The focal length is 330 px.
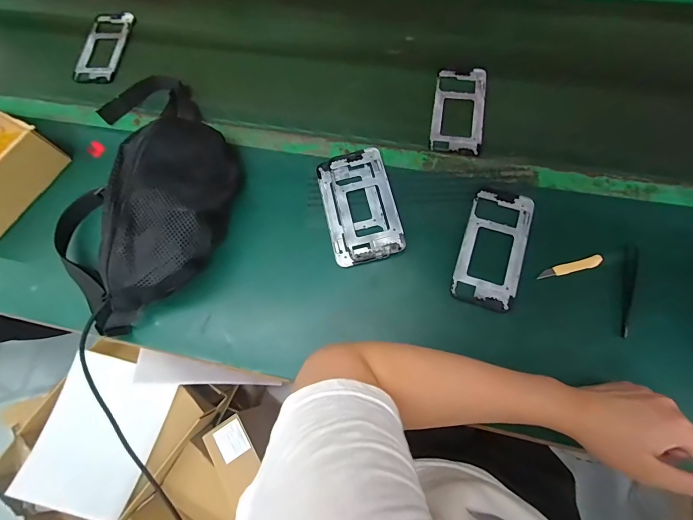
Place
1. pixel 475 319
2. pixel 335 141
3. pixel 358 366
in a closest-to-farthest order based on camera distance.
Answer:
pixel 358 366 < pixel 475 319 < pixel 335 141

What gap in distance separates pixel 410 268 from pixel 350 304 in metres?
0.096

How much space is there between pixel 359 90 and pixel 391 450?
19.68 inches

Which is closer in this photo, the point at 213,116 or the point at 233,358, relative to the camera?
the point at 233,358

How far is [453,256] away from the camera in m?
0.429

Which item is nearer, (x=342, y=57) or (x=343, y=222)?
(x=343, y=222)

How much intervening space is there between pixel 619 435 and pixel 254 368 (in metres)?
0.389

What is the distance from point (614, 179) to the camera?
1.484 feet

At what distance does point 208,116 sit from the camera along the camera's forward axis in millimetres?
543

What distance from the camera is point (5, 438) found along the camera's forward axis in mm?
1194

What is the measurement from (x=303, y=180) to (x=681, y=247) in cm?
50.2

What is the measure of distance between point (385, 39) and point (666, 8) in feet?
1.570

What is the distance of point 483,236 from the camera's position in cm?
43.1

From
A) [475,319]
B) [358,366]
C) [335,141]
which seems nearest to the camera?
[358,366]

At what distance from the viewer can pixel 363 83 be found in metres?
0.528

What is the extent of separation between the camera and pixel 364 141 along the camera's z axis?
496 mm

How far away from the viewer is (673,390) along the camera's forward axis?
381 millimetres

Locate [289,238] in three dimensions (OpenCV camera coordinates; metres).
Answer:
(-0.079, -0.030, 0.464)

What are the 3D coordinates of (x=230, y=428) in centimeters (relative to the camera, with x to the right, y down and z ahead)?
(-26.2, 38.2, 75.6)

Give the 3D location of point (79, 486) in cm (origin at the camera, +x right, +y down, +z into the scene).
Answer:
(-68.3, 57.7, 85.4)

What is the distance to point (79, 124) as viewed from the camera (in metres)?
0.541

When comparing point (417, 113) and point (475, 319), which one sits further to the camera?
point (417, 113)

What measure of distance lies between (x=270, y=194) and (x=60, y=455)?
95.7cm
